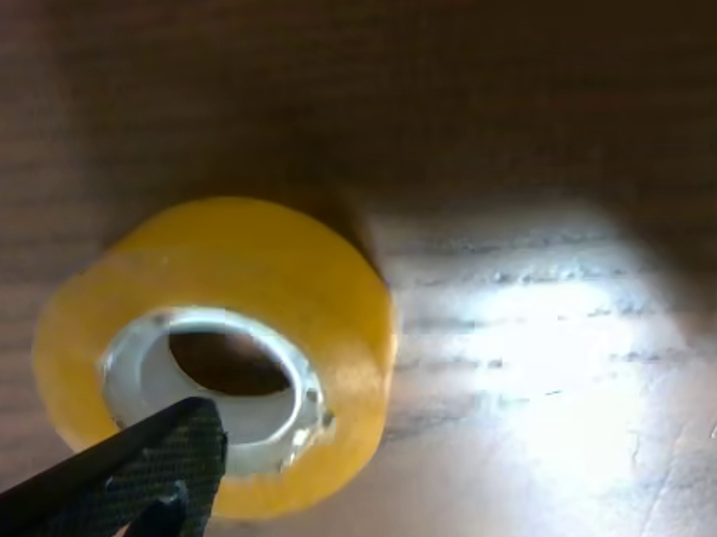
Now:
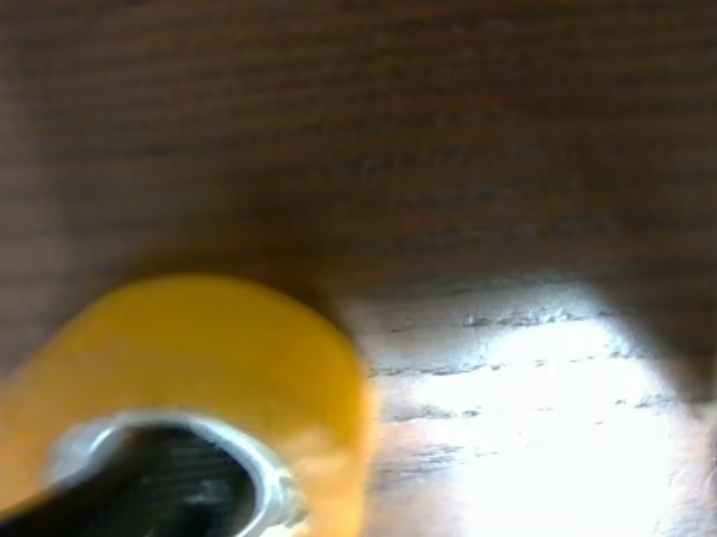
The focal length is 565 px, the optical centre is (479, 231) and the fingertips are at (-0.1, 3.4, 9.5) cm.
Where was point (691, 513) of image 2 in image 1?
[699, 463]
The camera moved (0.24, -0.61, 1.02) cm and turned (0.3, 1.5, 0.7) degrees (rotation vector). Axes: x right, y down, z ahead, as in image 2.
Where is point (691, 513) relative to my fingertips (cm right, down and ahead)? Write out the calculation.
Same point in image 1: (699, 463)
Lens distortion: small
With the camera's turn undone = (699, 463) rotated by (-0.3, -1.5, -0.7) degrees = (685, 462)
Parallax in y = 462 - 513 = -51 px
Pixels from centre = 462 - 231 = 231 px
Depth = (focal length × move down - pixels from centre × move ahead) / parallax = (565 × (-0.61) - 231 × 1.02) / (-51) = (-344.65 - 235.62) / (-51) = -580.27 / (-51) = 11.4 cm
Right of the camera = (x - centre x) × depth / focal length = (691 - 479) × 11.4 / 565 = 4.3 cm
Down from the camera = (y - centre y) × depth / focal length = (513 - 231) × 11.4 / 565 = 5.7 cm
From the fingertips = (right, down, depth) - fingertips = (4.3, 5.7, 11.4) - (-0.1, 3.4, 9.5) = (4.4, 2.3, 1.9) cm
Between the fingers? no
